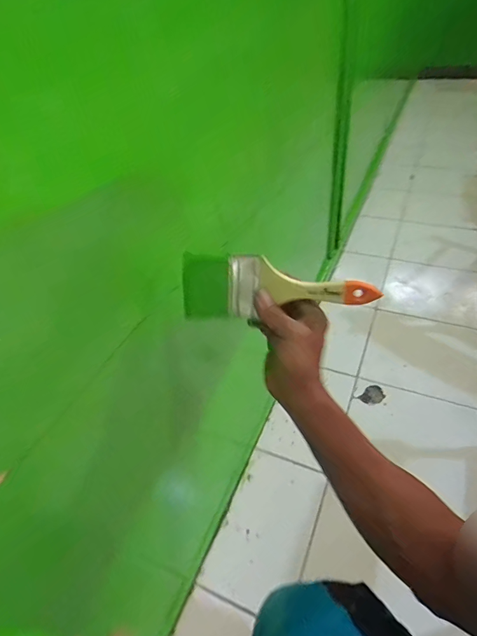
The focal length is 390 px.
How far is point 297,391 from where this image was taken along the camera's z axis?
1.308ft

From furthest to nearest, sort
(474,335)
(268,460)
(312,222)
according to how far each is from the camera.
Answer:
1. (312,222)
2. (474,335)
3. (268,460)

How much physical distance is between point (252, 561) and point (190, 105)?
4.344ft

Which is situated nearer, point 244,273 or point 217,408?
point 244,273

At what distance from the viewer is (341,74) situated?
3.290 feet

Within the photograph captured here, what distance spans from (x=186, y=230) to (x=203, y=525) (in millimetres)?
1020

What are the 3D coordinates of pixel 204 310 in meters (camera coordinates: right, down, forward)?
(-0.038, -0.008, 0.434)

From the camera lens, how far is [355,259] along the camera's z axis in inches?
59.60

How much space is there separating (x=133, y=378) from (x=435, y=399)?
790mm

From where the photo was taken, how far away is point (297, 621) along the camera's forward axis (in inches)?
14.81

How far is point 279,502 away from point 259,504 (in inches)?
1.79

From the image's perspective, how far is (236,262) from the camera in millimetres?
403

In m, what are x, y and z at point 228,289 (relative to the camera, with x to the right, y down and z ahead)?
(-0.011, -0.031, 0.417)

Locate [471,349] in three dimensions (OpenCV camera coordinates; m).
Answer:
(0.665, 0.090, 1.099)

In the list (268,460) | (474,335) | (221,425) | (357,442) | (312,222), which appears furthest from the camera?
(312,222)

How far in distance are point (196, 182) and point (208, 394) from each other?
2.653 feet

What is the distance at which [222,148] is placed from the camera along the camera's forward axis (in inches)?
52.46

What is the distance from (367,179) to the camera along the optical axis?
6.800ft

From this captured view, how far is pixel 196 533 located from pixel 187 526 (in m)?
0.024

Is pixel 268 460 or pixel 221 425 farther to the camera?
pixel 221 425

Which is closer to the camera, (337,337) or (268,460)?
(268,460)

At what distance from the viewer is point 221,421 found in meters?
1.011

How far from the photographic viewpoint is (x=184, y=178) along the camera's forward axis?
142.6 centimetres
